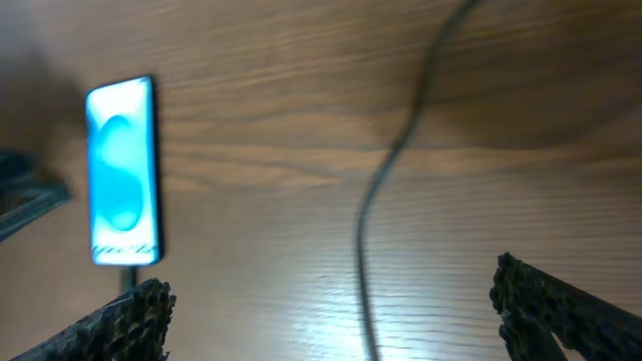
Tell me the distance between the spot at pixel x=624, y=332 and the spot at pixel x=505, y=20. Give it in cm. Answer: Somewhere around 19.1 centimetres.
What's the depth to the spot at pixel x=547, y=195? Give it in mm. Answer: Estimated at 184 millimetres.
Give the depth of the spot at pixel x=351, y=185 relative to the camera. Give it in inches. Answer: Estimated at 8.7 inches.
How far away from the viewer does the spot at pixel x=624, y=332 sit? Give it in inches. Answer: That's 2.3 inches.
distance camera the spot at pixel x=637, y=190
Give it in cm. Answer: I'd say 17.1 centimetres.
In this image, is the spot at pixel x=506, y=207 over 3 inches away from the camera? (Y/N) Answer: Y
